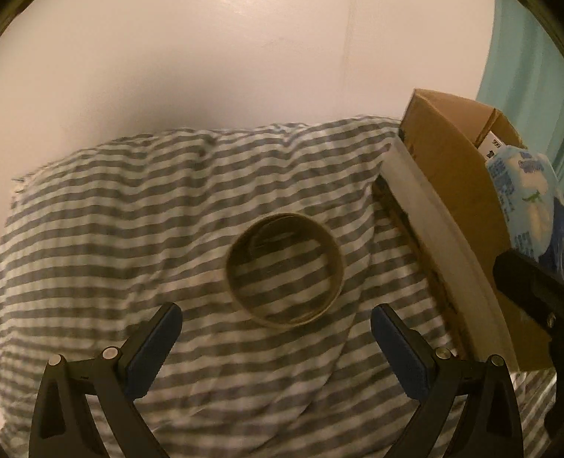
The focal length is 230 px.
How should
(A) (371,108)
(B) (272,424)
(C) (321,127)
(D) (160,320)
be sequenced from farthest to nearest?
(A) (371,108), (C) (321,127), (B) (272,424), (D) (160,320)

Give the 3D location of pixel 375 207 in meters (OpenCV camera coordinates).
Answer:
(0.087, -0.020, 0.199)

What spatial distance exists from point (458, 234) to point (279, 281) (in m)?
0.136

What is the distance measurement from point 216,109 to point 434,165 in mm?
244

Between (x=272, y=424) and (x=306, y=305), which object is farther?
(x=306, y=305)

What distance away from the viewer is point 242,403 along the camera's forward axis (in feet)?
0.372

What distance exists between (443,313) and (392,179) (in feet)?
0.403

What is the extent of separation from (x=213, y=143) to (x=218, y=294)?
15.2cm

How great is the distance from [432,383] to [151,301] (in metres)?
0.182

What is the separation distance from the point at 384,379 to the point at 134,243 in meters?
0.227

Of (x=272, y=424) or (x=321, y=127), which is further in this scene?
(x=321, y=127)

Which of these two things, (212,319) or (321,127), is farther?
(321,127)

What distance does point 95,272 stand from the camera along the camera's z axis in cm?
13.9

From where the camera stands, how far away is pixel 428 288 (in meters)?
0.163

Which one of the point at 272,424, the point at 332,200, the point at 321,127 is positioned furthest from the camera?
the point at 321,127

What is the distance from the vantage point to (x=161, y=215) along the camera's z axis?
184 millimetres

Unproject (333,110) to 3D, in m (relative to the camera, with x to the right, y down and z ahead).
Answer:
(0.072, -0.167, 0.285)

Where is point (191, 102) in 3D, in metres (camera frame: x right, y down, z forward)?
(-0.108, -0.154, 0.231)

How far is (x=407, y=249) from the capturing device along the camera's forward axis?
0.597ft

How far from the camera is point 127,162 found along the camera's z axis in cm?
18.9

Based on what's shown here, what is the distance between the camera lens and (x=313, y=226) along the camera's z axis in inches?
6.55

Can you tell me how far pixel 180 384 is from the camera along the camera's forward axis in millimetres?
119

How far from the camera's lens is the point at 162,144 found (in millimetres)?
206
